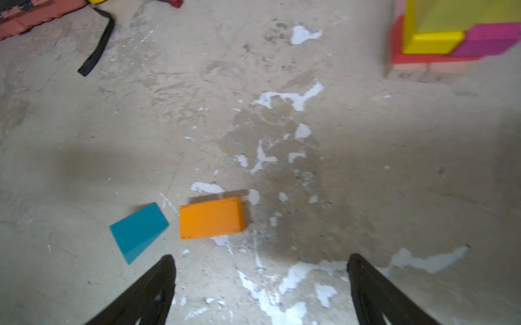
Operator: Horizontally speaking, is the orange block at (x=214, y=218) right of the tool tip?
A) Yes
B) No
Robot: B
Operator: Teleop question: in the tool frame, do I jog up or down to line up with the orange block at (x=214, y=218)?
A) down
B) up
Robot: A
